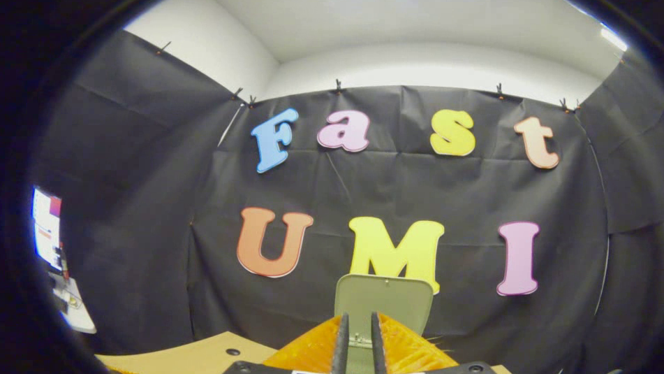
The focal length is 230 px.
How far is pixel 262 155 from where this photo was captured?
1015 millimetres

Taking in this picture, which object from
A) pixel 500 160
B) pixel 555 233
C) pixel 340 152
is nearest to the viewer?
pixel 555 233

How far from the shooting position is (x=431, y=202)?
748 millimetres

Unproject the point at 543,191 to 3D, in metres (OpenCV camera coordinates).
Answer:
(0.777, -0.017, 0.551)

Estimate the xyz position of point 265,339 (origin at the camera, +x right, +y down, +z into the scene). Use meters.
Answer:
(-0.303, 0.673, 0.673)

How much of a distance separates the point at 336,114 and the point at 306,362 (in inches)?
41.83

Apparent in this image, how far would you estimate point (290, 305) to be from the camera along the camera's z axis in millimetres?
713

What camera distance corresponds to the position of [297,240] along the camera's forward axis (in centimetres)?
81.8

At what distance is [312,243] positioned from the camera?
80.6cm

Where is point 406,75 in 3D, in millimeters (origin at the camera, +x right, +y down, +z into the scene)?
(523, -996, 1455)

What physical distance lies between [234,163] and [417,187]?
0.85m

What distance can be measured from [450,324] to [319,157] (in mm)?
897

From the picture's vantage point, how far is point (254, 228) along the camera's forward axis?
869 mm

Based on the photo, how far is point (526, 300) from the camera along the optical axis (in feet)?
1.46

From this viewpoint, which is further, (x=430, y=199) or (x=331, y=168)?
(x=331, y=168)

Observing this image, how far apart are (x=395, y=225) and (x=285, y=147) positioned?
0.62m

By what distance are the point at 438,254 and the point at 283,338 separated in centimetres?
70.0

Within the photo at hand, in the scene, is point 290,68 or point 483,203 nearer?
point 483,203

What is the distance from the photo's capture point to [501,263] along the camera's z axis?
54.2 cm

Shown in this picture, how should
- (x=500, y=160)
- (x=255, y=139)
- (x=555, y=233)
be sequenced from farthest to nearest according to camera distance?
(x=255, y=139) > (x=500, y=160) > (x=555, y=233)

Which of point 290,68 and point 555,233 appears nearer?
point 555,233

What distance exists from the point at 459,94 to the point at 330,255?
3.275 feet

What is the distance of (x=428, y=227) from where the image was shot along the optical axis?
0.71m
